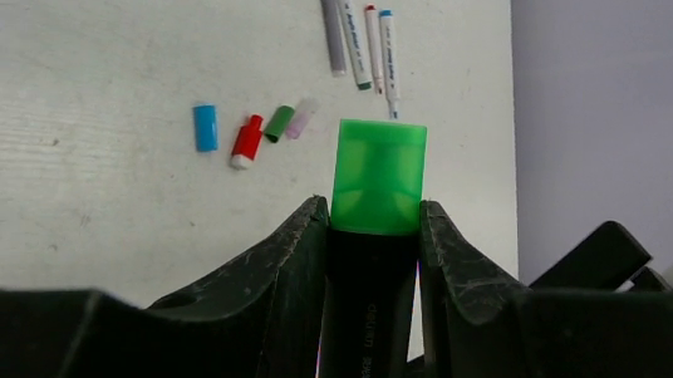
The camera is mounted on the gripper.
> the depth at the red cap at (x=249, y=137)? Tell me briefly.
Roughly 35.3 centimetres from the viewpoint.
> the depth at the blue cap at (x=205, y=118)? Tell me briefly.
Roughly 32.8 centimetres from the viewpoint.
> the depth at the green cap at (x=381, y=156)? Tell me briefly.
Roughly 14.0 centimetres from the viewpoint.
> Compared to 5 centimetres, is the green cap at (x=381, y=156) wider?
no
